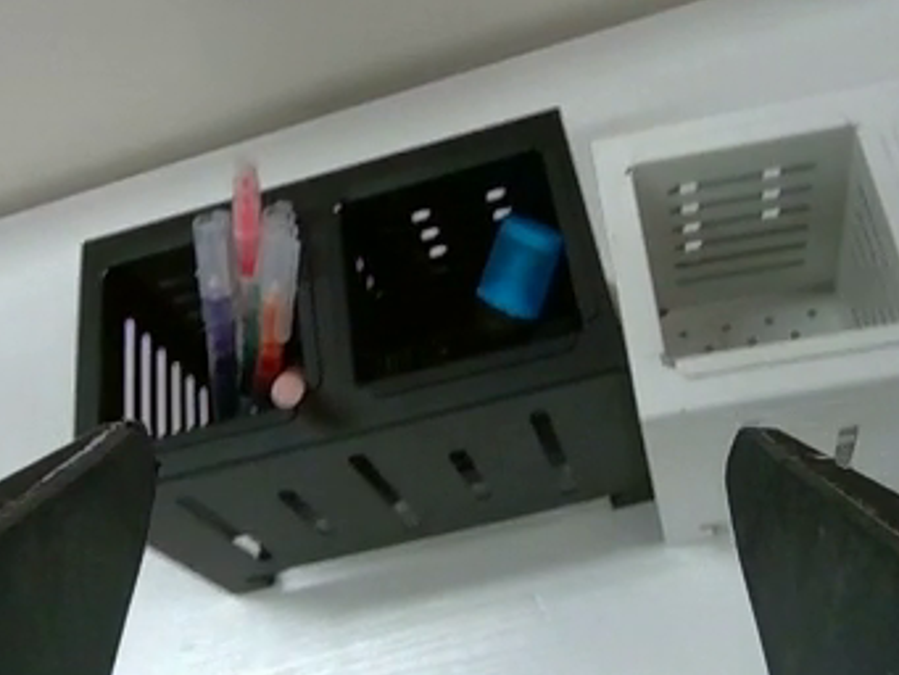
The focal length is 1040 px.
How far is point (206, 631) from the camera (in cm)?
44.5
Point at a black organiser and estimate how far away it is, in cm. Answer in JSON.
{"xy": [452, 415], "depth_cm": 32.5}
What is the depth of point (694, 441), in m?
0.322
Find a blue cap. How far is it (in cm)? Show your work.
Location: (528, 249)
Opposite edges: (504, 311), (537, 222)
Span in pixels = √((537 − 504)² + (311 − 222)²) = 95 px
Real span ≈ 3.4 cm
Distance from the camera = focal length × real span / span in pixels = 1040 × 3.4 / 95 = 37.2 cm
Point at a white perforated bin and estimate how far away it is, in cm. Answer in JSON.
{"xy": [839, 262], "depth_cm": 39.8}
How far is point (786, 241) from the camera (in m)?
0.392
